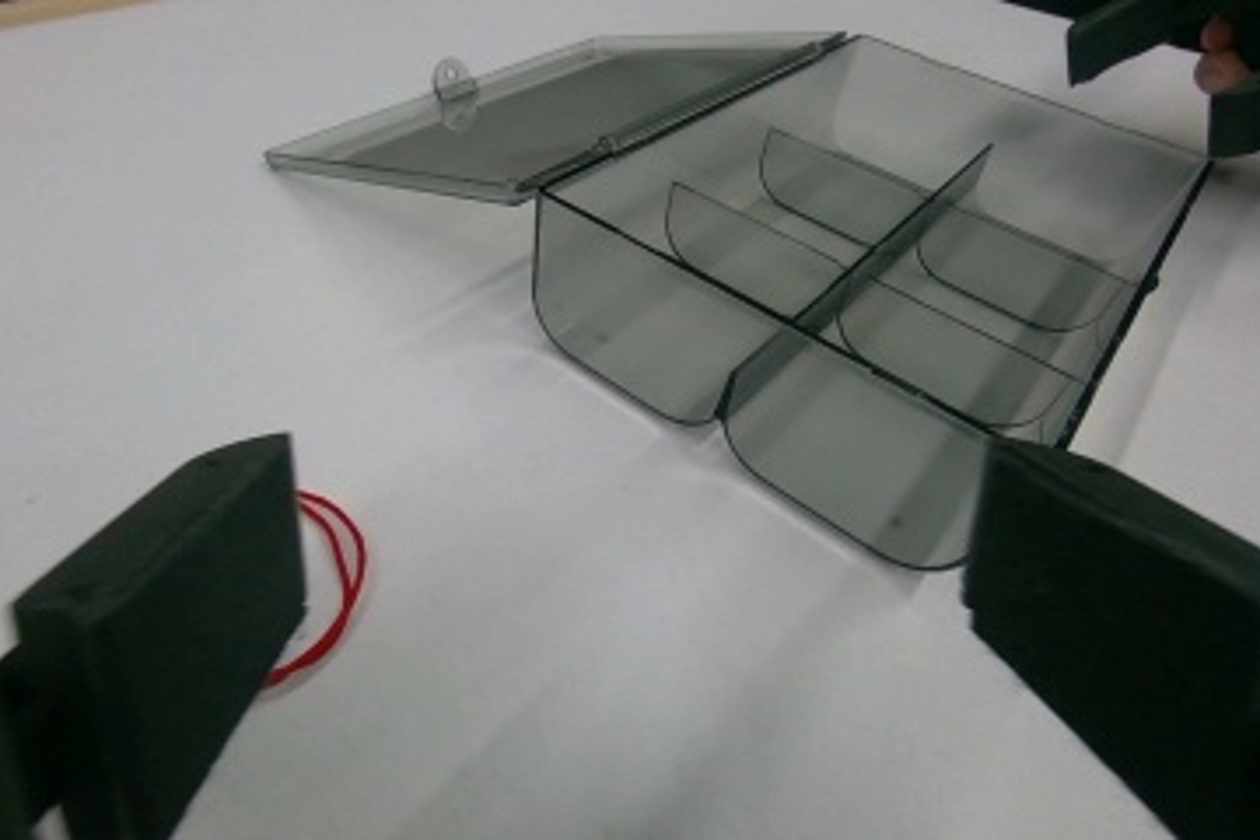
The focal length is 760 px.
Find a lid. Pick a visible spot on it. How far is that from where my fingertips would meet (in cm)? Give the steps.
Where the fingertips would meet: pixel (632, 470), depth ≈ 11.4 cm
Lid: pixel (512, 131), depth ≈ 29.3 cm
Ahead = object depth - fingertip depth = 29.3 - 11.4 = 17.9 cm
Right of the fingertips ≈ -3.1 cm
Down from the fingertips ≈ -11.9 cm
Straight-line distance = sqrt(ahead^2 + right^2 + down^2) = sqrt(17.9^2 + (-3.1)^2 + (-11.9)^2) = 21.7 cm
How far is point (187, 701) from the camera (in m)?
0.067
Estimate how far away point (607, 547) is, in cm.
16.8
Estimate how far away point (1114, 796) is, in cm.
14.2
